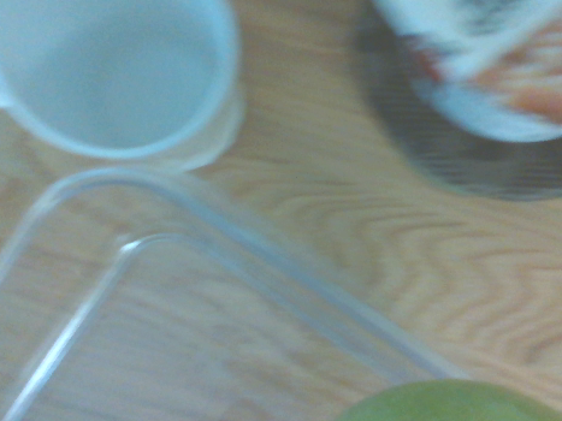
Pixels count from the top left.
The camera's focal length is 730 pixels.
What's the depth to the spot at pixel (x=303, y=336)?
31.6 centimeters
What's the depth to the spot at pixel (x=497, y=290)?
31.2 centimeters
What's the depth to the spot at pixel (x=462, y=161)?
31.4 centimeters
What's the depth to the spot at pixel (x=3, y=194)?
31.5 centimeters
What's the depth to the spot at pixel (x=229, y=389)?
31.5 centimeters
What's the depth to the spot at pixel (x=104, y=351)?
31.7 centimeters
